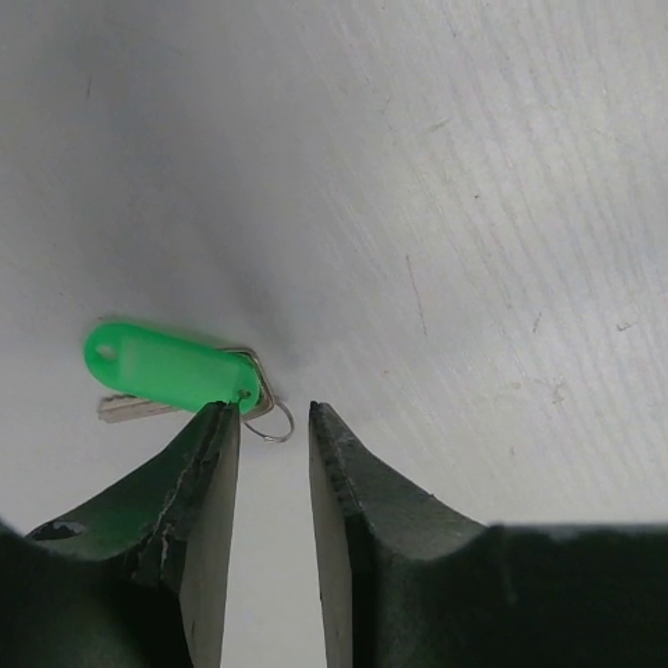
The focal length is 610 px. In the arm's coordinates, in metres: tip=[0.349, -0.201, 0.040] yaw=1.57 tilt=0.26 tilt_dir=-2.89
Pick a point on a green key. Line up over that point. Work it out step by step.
Green key: at (157, 368)
Where the gripper would land: (277, 364)
Offset right in the picture ≈ -0.031 m
Offset up in the picture ≈ 0.001 m
Picture right, in the arm's axes = (cos(yaw), sin(yaw)) = (cos(1.57), sin(1.57)) = (0.001, 1.000)
Picture up, in the arm's axes = (-sin(yaw), cos(yaw)) = (-1.000, 0.001)
Move = offset right * picture right + offset up * picture up = -0.031 * (0.001, 1.000) + 0.001 * (-1.000, 0.001) = (-0.001, -0.031) m
Goal = tip + move = (0.349, -0.201) + (-0.001, -0.031) = (0.348, -0.232) m
Length of the move = sqrt((-0.001)^2 + (-0.031)^2) = 0.031 m
Lined up before the move (within 0.02 m)? 0.031 >= 0.02, so no
